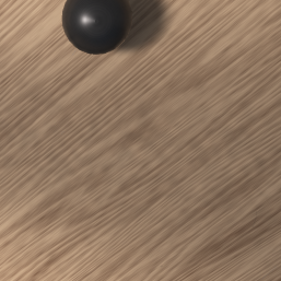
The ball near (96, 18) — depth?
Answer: 0.33 meters
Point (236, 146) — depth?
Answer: 0.40 meters
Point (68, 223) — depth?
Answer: 0.41 meters
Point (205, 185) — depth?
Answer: 0.41 meters
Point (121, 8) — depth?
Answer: 0.34 meters
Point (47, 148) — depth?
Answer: 0.40 meters
